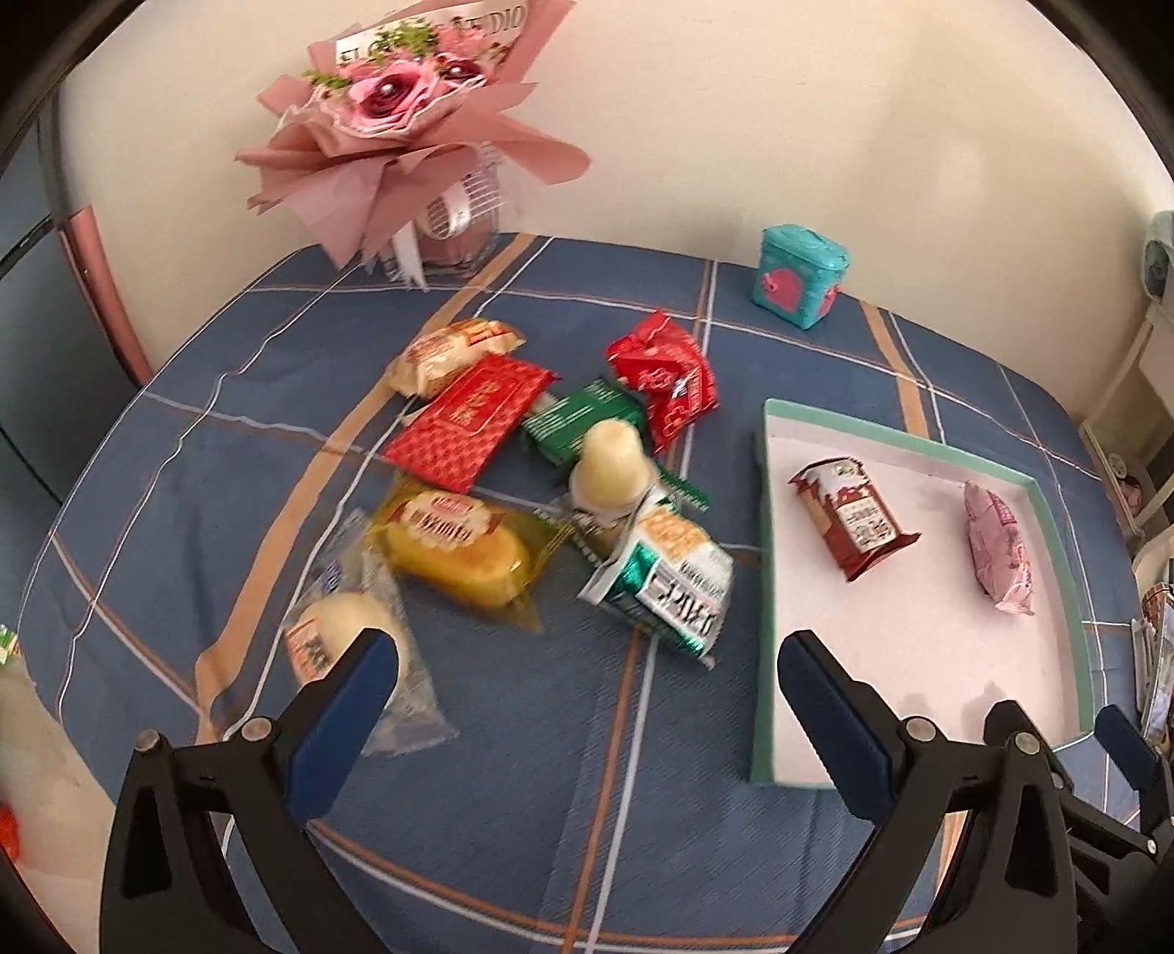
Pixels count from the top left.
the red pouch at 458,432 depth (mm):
258
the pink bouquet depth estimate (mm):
257
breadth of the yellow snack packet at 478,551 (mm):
49
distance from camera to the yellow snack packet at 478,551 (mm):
199
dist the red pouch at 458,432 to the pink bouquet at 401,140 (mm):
268
